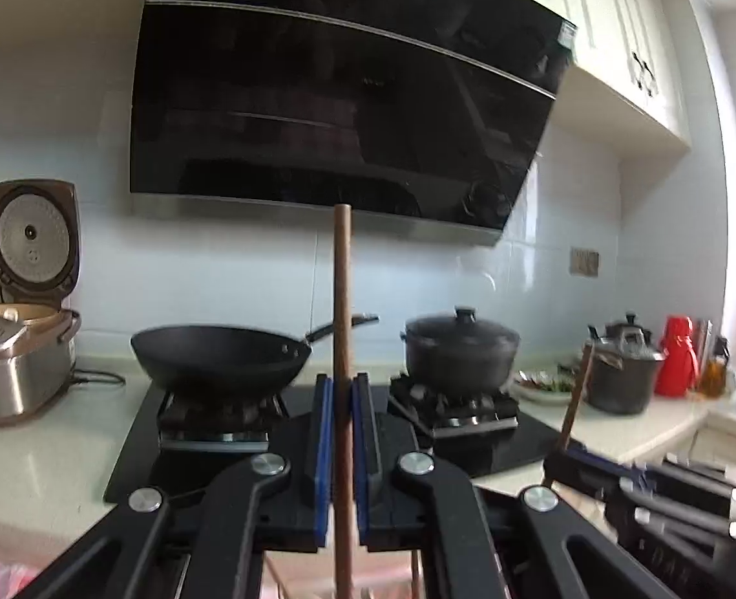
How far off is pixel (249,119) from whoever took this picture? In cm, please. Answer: About 68.3 cm
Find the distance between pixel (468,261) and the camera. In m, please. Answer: About 1.136 m
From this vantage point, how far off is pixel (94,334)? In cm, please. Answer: About 80.1 cm
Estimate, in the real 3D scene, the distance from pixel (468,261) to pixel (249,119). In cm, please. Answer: About 72.6 cm
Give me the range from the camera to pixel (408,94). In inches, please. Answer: About 28.9 in
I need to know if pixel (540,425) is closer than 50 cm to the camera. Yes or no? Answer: No
